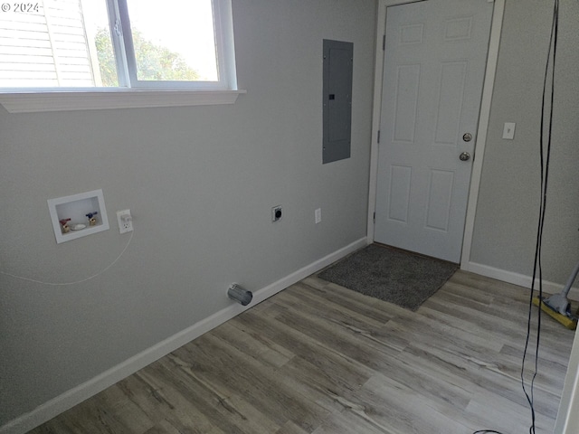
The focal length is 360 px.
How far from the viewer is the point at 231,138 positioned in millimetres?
2094

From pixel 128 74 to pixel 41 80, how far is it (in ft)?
1.16

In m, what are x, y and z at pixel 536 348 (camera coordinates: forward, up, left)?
(2.02, -0.73, -1.37)

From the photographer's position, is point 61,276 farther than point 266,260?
No

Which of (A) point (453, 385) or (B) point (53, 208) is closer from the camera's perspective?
(B) point (53, 208)

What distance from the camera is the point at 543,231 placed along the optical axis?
2486 millimetres

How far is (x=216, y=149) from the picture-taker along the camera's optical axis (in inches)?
80.3

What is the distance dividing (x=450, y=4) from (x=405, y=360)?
240 cm

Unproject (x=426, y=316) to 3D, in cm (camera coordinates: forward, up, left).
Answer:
(233, -64, -88)

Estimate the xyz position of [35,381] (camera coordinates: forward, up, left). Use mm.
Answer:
(1574, -711, 1099)

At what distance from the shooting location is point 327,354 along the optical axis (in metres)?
2.01

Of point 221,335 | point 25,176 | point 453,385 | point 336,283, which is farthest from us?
point 336,283

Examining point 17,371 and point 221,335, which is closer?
point 17,371

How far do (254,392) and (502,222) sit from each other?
82.8 inches

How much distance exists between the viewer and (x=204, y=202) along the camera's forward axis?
2.05 m

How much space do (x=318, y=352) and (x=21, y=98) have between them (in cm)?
180

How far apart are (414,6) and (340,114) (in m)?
0.94

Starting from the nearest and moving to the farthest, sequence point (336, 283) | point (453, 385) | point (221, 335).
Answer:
1. point (453, 385)
2. point (221, 335)
3. point (336, 283)

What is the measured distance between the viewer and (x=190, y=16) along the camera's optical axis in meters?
1.86

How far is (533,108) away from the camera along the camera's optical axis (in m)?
2.36

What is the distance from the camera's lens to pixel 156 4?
5.60ft

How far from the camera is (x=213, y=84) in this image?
2.01 metres

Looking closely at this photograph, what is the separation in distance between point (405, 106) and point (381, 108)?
0.21 m
